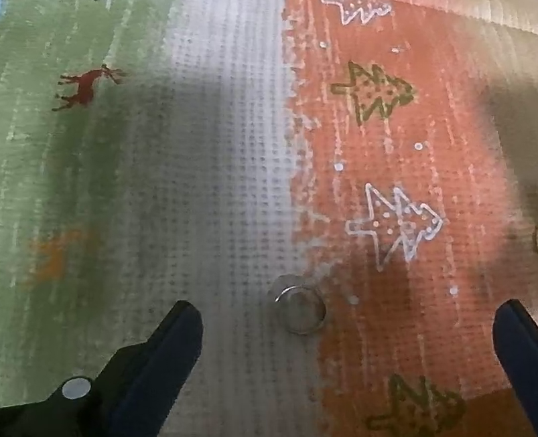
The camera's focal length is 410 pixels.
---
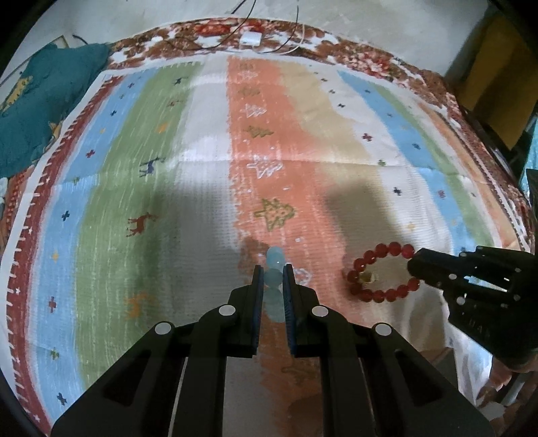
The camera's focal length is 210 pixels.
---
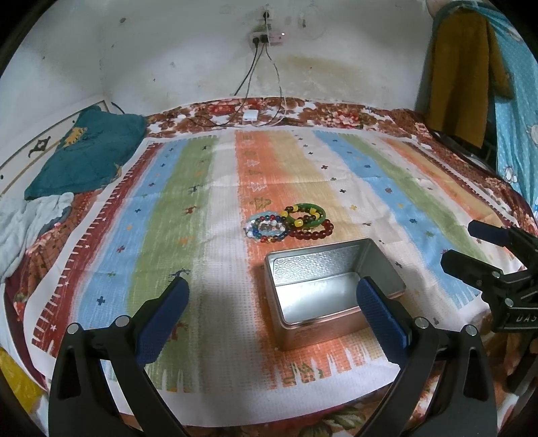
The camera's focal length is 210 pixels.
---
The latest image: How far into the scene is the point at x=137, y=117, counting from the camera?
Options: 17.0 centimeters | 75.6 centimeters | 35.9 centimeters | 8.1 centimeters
75.6 centimeters

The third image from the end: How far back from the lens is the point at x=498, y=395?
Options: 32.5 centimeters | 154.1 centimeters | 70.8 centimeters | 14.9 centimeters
14.9 centimeters

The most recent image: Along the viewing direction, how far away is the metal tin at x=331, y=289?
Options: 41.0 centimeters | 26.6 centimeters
26.6 centimeters

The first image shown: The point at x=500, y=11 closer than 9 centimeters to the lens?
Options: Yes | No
No

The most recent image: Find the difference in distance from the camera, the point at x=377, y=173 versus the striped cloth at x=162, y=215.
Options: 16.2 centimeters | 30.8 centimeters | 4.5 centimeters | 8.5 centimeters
16.2 centimeters

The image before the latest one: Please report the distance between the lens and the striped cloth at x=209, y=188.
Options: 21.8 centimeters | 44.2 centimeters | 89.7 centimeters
21.8 centimeters

